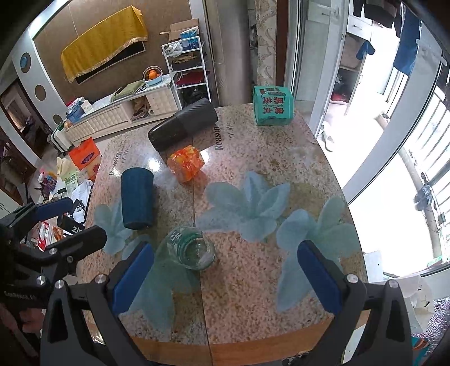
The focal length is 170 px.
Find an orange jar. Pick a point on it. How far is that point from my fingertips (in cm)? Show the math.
Where the fingertips would meet: pixel (228, 239), depth ≈ 12.9 cm
Orange jar: pixel (186, 166), depth ≈ 33.0 cm
Forward = object depth - fingertip depth = 33.0 - 12.9 = 20.1 cm
Right of the fingertips ≈ -8.1 cm
Down from the fingertips ≈ -8.6 cm
Total distance = √(forward² + right² + down²) = √(20.1² + (-8.1)² + (-8.6)²) = 23.3 cm
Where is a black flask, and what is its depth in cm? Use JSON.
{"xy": [183, 127], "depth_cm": 39.0}
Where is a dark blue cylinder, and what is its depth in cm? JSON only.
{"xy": [138, 197], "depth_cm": 30.4}
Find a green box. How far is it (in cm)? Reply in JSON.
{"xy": [273, 105], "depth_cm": 36.7}
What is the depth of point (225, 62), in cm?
119.8
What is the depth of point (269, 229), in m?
0.311
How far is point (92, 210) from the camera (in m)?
0.369
